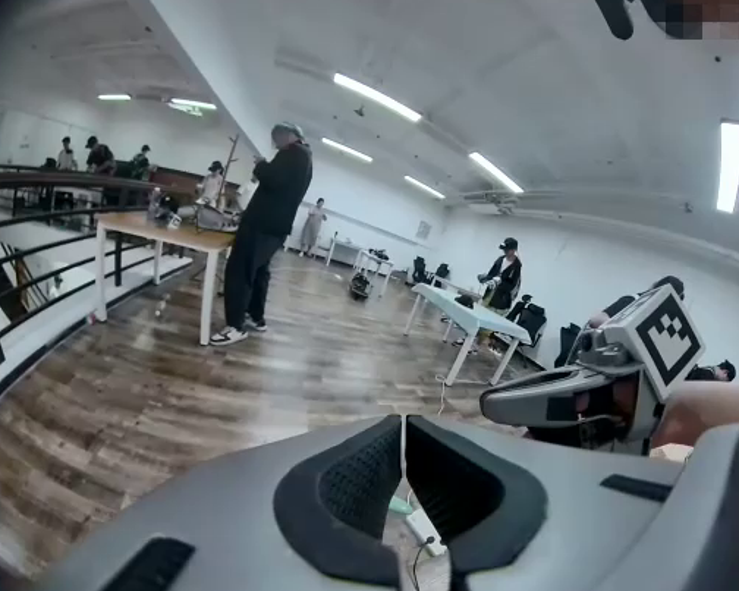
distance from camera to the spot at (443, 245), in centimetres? About 707.5cm.
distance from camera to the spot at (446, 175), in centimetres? About 551.0cm.
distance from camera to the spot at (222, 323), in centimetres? About 185.2cm.
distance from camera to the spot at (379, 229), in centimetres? About 682.5cm.
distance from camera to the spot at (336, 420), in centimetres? About 126.0cm.
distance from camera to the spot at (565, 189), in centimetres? About 278.4cm.
